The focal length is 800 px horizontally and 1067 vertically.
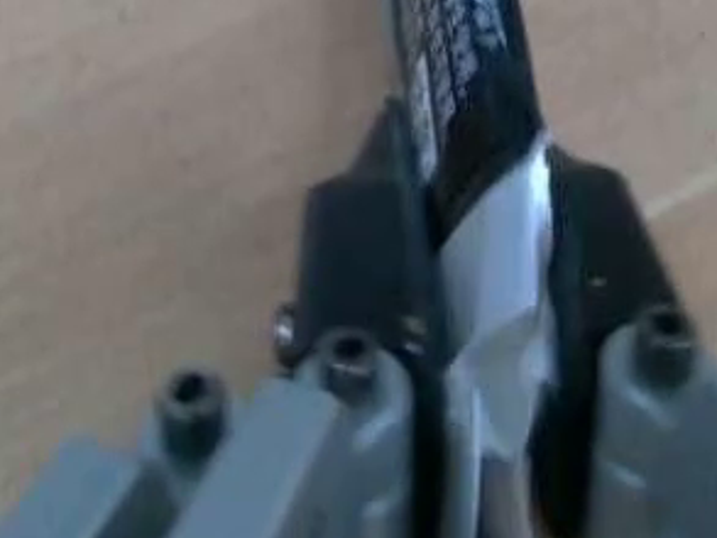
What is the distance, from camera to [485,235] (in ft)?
0.36

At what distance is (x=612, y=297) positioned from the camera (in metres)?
0.10

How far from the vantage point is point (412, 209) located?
4.46 inches

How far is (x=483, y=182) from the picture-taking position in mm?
109

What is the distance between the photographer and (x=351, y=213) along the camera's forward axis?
0.11 m

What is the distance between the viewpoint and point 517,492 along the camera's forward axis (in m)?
0.10

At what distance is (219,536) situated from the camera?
0.07 metres

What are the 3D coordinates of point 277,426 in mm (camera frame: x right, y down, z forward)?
(-8, 12, 82)

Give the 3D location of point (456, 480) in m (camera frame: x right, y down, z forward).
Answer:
(0.012, 0.020, 0.101)

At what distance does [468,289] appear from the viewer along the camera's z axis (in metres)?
0.11

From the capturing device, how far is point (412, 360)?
9.8 cm
